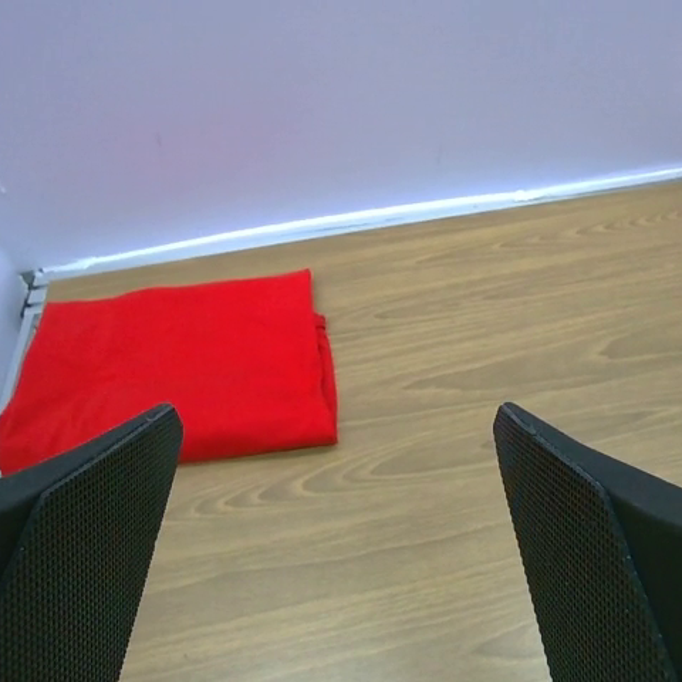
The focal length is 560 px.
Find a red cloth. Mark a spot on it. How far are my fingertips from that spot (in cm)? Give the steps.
Where the fingertips would meet: pixel (333, 418), depth: about 14.9 cm
Red cloth: pixel (235, 354), depth: about 52.1 cm
Ahead = object depth - fingertip depth = 52.1 - 14.9 = 37.2 cm
Right of the fingertips: about -10.8 cm
Down from the fingertips: about -1.3 cm
Straight-line distance = sqrt(ahead^2 + right^2 + down^2) = sqrt(37.2^2 + (-10.8)^2 + (-1.3)^2) = 38.8 cm
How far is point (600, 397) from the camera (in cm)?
49.1
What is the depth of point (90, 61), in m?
0.51
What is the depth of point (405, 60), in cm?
55.8
